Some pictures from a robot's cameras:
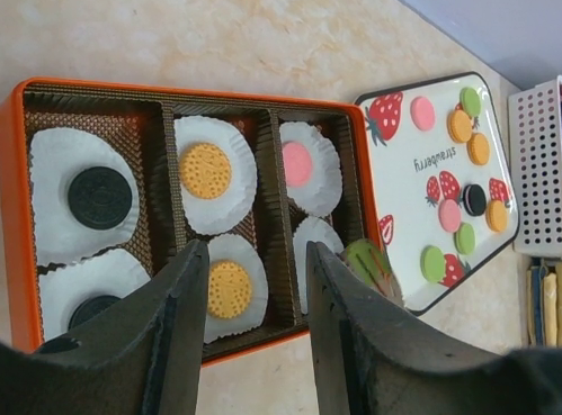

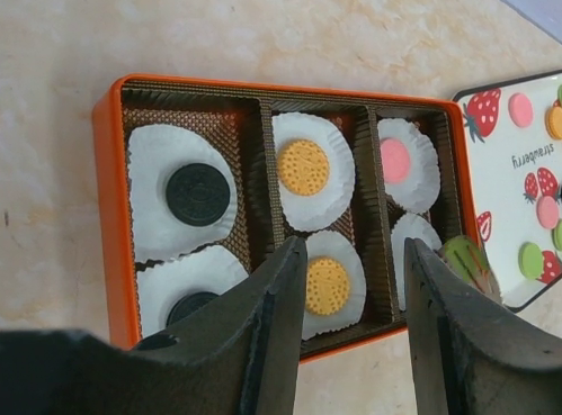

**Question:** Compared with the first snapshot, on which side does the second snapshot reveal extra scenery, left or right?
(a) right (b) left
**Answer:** b

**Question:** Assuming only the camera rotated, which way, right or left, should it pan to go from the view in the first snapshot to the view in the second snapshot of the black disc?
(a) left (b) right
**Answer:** a

